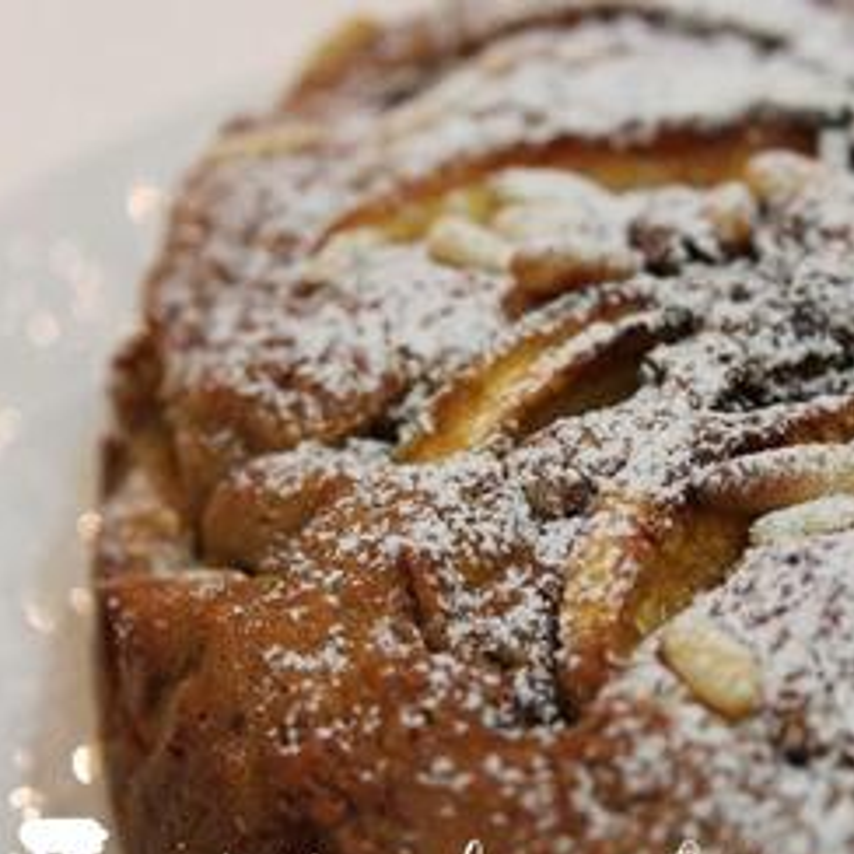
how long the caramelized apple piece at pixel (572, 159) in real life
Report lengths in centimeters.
6.0

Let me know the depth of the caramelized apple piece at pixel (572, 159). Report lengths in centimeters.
39.0

